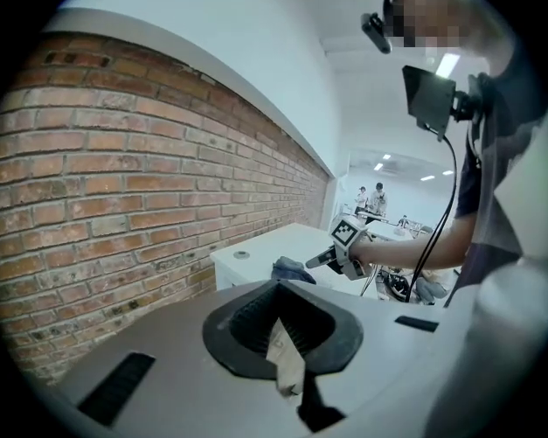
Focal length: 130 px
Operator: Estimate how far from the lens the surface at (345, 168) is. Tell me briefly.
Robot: That's 2.40 m.
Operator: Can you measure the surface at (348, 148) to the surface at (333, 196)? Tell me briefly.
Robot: Somewhere around 1.06 m.
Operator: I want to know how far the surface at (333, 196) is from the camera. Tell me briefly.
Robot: It's roughly 2.56 m from the lens.
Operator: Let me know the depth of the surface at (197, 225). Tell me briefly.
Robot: Somewhere near 0.49 m.
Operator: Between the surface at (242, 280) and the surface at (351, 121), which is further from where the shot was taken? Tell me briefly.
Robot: The surface at (351, 121) is deeper.
